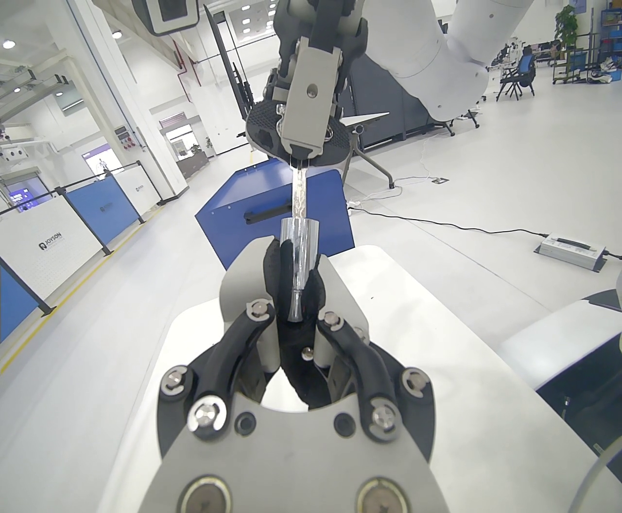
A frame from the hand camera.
Operator: Pick the farther one: the surface at (146, 69) or the lock seen at (300, 232).
1. the surface at (146, 69)
2. the lock seen at (300, 232)
Robot: 1.
Operator: How far away from the viewer does the surface at (492, 460) sit?
1. 0.22 meters
2. 0.15 meters
3. 0.10 meters
4. 0.34 meters
Robot: 1.
Operator: How far apart are the surface at (82, 145) and the lock seen at (300, 232) in real space, point to point?
1. 10.50 meters
2. 6.63 meters
Robot: 2.
